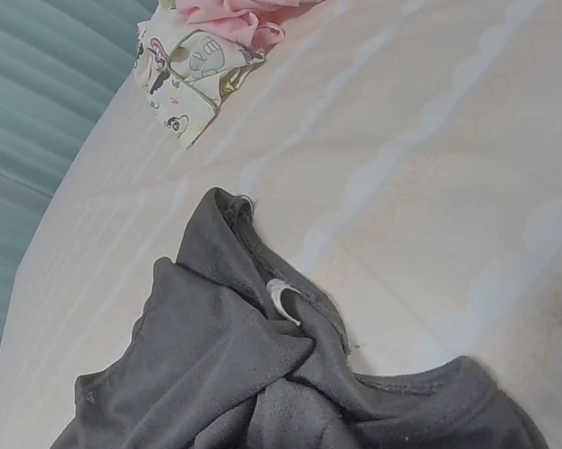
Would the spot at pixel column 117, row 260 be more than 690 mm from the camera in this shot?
No

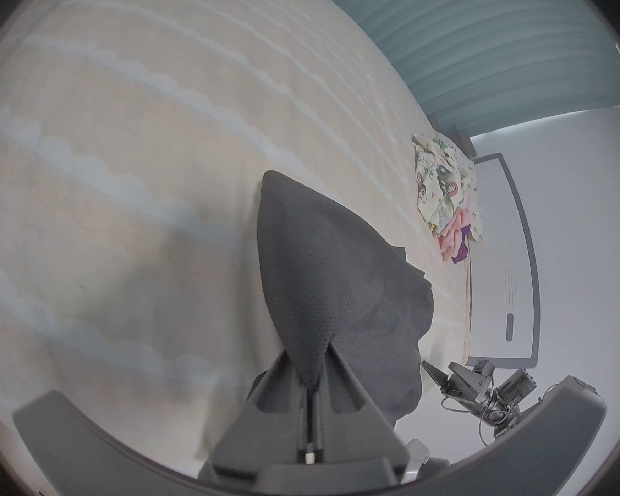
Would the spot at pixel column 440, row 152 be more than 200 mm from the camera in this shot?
Yes

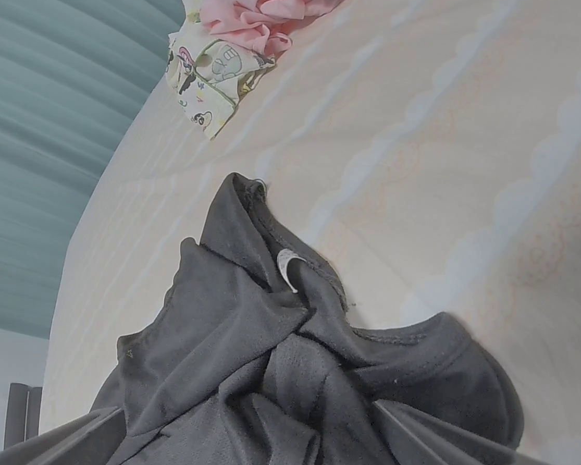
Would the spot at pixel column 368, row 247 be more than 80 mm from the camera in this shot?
Yes

